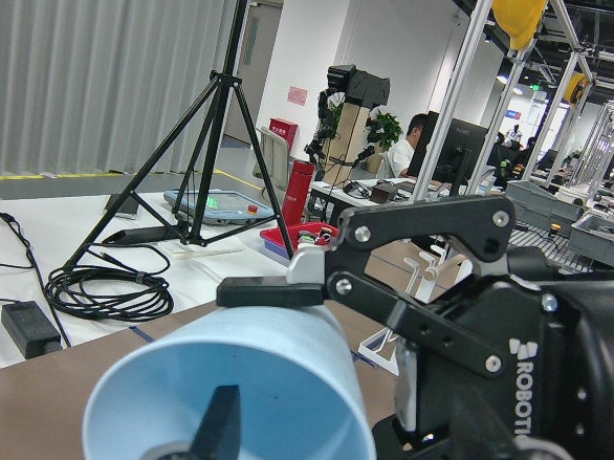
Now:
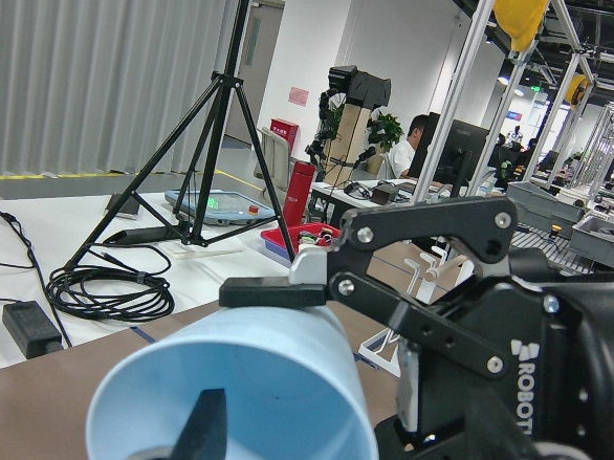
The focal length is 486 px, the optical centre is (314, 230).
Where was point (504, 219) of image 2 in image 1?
moved
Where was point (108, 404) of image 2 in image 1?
moved
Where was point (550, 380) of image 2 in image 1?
on the gripper
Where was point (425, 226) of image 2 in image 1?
moved
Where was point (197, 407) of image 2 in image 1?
on the gripper
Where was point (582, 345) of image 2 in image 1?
on the gripper
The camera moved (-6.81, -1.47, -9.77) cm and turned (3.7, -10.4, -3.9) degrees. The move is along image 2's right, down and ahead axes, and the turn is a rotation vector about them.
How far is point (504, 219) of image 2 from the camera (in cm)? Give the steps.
In image 1: it moved, so can't triangulate
Estimated depth ≈ 20.1 cm
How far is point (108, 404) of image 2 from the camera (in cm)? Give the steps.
In image 1: it moved, so can't triangulate
Estimated depth ≈ 16.1 cm
